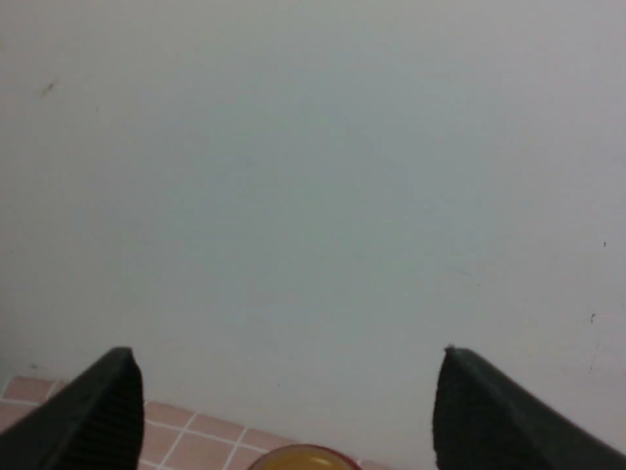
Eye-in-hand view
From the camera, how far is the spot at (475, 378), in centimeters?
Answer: Roughly 10.1 cm
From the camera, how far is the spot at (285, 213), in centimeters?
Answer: Roughly 40.4 cm
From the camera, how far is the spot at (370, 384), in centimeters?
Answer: Roughly 44.3 cm
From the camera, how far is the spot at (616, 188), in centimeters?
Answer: Roughly 33.8 cm
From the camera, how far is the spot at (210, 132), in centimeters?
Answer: Roughly 39.6 cm
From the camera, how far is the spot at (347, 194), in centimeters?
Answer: Roughly 38.6 cm
